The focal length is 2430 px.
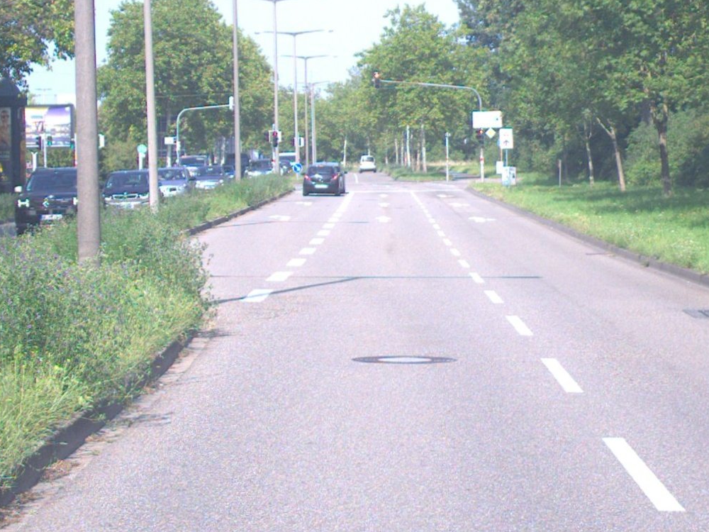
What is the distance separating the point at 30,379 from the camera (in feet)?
37.7

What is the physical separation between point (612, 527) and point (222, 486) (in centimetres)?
217

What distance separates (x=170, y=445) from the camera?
1365 centimetres

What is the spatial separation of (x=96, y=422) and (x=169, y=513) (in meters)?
2.64

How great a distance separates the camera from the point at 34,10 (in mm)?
74380

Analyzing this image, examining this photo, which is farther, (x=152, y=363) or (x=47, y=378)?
(x=152, y=363)

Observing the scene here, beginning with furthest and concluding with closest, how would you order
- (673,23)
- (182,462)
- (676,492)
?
1. (673,23)
2. (182,462)
3. (676,492)

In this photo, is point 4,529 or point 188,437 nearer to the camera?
point 4,529

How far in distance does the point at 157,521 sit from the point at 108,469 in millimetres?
1827

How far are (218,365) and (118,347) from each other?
3.84m

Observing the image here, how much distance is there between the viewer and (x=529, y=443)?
1383cm

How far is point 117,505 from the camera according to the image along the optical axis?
11228 millimetres

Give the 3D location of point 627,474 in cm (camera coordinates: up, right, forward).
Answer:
(-104, 137, 1226)

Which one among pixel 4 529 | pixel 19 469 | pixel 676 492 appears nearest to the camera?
pixel 4 529

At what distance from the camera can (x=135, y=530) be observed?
34.0 ft

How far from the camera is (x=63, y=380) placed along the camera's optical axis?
1372cm

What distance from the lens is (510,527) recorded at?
10608mm

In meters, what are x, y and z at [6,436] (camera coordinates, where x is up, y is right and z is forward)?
(-0.77, -1.58, 11.09)

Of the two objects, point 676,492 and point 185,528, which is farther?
point 676,492

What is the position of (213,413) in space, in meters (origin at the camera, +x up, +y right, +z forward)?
(-0.93, -0.90, 15.52)

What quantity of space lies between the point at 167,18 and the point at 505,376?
41.0 meters

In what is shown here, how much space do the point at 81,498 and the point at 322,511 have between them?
1.22m

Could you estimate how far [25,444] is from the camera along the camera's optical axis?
11101 mm
